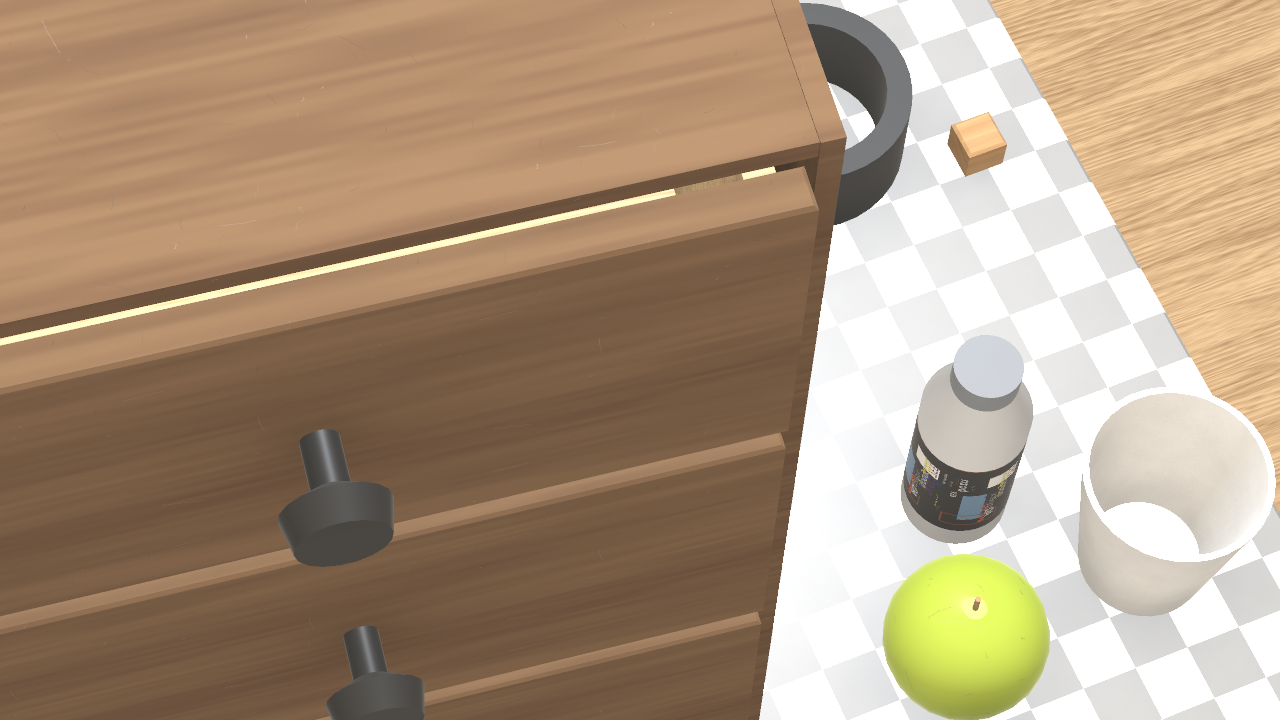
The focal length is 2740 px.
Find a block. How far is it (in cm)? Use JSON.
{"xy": [977, 144], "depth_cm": 134.0}
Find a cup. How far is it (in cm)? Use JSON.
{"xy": [1168, 497], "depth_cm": 126.2}
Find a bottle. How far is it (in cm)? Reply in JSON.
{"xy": [967, 442], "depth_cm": 117.8}
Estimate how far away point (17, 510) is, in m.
0.65
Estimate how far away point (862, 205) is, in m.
1.34
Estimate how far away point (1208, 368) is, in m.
2.27
